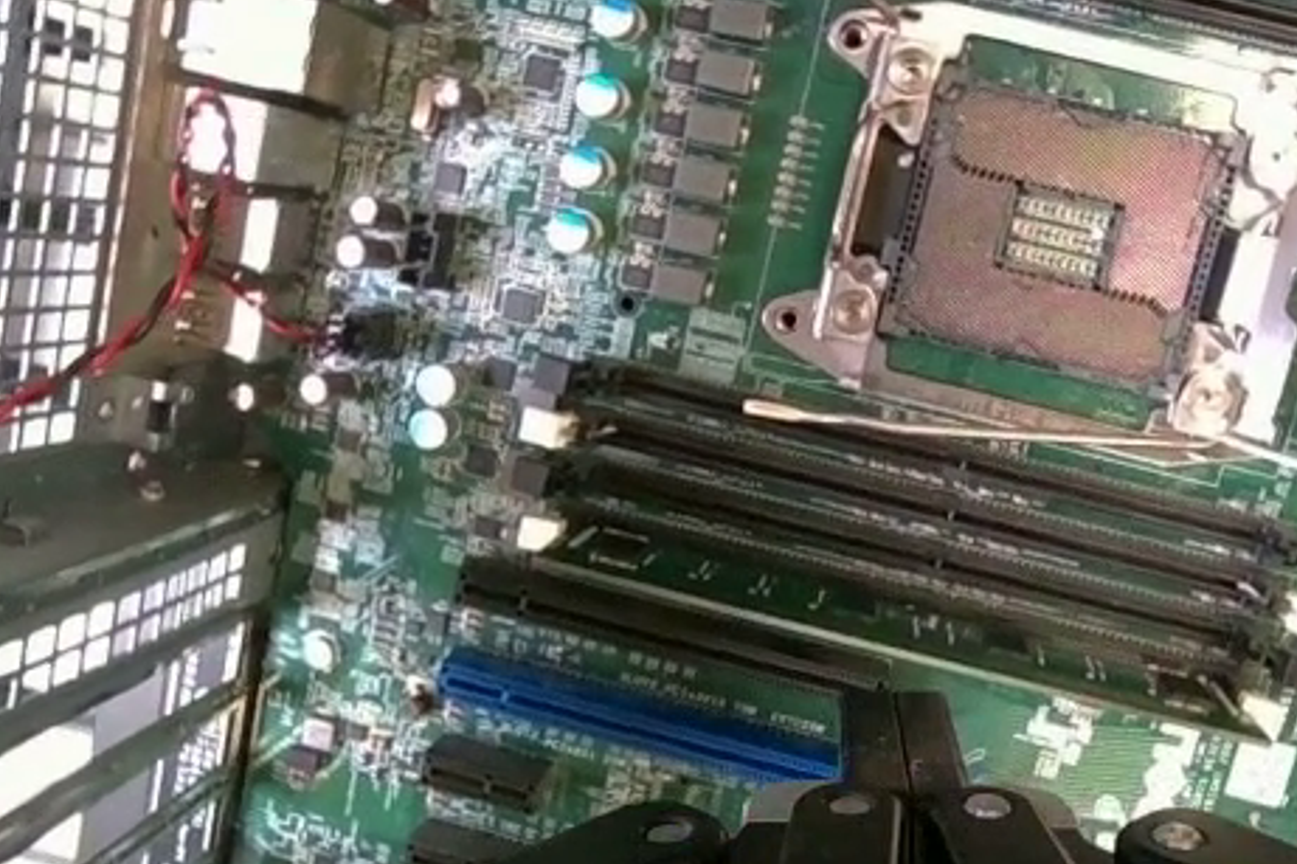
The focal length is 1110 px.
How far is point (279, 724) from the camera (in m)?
0.24
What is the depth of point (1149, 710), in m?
0.20
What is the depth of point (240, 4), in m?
0.19
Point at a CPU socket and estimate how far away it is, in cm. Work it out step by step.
Position in the image: (1081, 204)
Edge pixels: (846, 183), (1296, 270)
Size in pixels = √((1296 − 846)² + (270 − 183)²) = 458 px
Actual size ≈ 8.4 cm
Depth = focal length × actual size ÷ size in pixels = 1110 × 8.4 ÷ 458 = 20.4 cm
